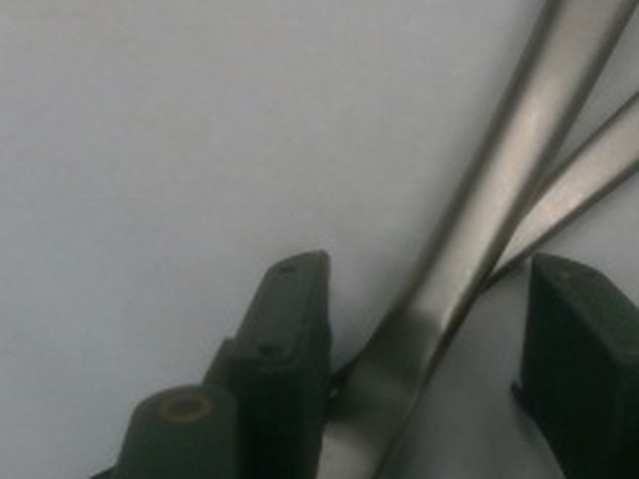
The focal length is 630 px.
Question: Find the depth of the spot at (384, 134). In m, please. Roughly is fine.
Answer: The depth is 0.11 meters.

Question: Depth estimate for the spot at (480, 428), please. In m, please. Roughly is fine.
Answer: Somewhere near 0.11 meters.

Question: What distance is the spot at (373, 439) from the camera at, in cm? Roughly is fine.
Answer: About 9 centimeters from the camera.

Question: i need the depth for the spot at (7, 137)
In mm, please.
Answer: It's 126 millimeters away.

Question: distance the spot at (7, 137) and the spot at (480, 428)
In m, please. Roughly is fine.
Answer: That's roughly 0.10 meters.

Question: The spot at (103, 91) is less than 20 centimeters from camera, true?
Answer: yes

